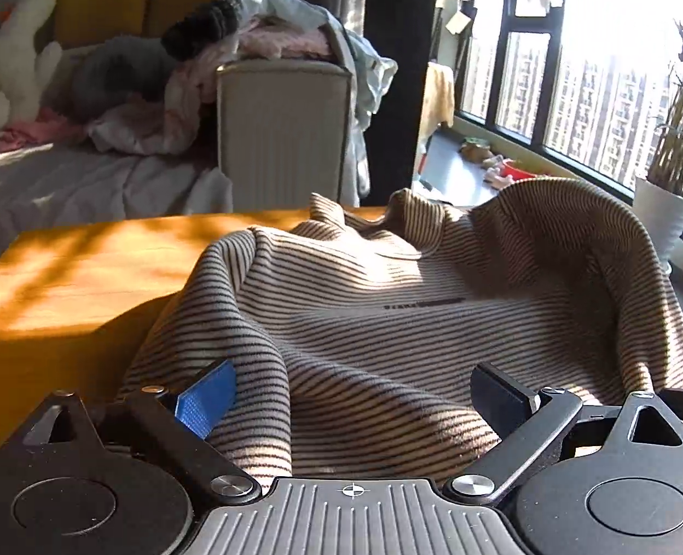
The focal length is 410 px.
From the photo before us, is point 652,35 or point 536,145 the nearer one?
point 652,35

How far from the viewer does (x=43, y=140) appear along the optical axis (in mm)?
867

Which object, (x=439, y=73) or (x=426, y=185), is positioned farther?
(x=426, y=185)

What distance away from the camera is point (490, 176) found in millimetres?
2396

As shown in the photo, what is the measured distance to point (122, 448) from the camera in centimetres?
8.1

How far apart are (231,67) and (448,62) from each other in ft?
11.698

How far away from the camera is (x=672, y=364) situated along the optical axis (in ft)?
0.567

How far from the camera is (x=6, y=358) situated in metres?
0.186

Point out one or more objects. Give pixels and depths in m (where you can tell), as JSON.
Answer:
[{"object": "table", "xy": [49, 290], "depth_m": 0.249}, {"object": "striped sweater", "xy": [404, 301]}]

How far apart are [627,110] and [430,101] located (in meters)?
1.358

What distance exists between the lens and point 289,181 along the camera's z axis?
2.461 feet

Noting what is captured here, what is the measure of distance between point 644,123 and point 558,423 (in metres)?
2.487

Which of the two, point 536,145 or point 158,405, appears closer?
point 158,405

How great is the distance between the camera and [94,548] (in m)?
0.042

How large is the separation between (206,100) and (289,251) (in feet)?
2.033

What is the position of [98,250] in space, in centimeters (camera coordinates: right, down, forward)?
(-20.6, -2.1, 30.5)

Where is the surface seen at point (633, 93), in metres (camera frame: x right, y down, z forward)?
(1.681, -1.056, 1.741)

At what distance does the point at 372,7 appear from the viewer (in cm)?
100.9
